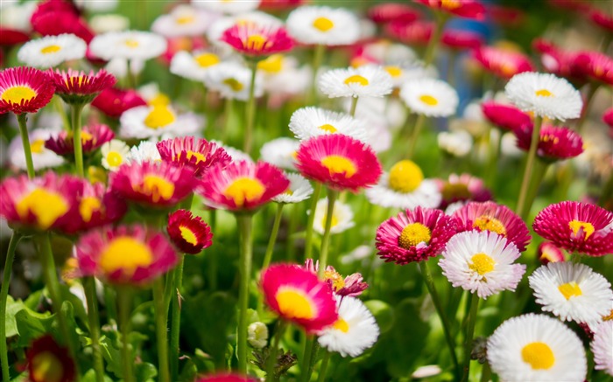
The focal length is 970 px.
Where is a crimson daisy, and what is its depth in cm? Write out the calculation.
Pixel: (339, 162)
Opposite edges: (297, 153), (382, 172)
Size in the image = sqrt((382 - 297)^2 + (172 - 153)^2) = 87 px
Real size ≈ 3.6 cm
Distance = focal length * real size / size in the image = 970 * 3.6 / 87 = 40.1 cm
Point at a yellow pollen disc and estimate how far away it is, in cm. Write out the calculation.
Pixel: (125, 255)
Opposite edges: (99, 260), (152, 253)
Size in the image = sqrt((152 - 99)^2 + (260 - 253)^2) = 53 px
Real size ≈ 1.9 cm
Distance = focal length * real size / size in the image = 970 * 1.9 / 53 = 34.8 cm
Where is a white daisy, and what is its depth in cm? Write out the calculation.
Pixel: (482, 263)
Opposite edges: (442, 253), (524, 272)
Size in the image = sqrt((524 - 442)^2 + (272 - 253)^2) = 84 px
Real size ≈ 3.6 cm
Distance = focal length * real size / size in the image = 970 * 3.6 / 84 = 41.6 cm
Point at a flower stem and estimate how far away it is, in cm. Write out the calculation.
Pixel: (439, 310)
Opposite edges: (422, 261), (457, 371)
Size in the image = sqrt((457 - 422)^2 + (371 - 261)^2) = 115 px
Real size ≈ 5.2 cm
Distance = focal length * real size / size in the image = 970 * 5.2 / 115 = 43.9 cm
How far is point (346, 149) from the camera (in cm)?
41.1
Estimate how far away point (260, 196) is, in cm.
37.8
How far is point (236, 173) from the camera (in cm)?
38.9
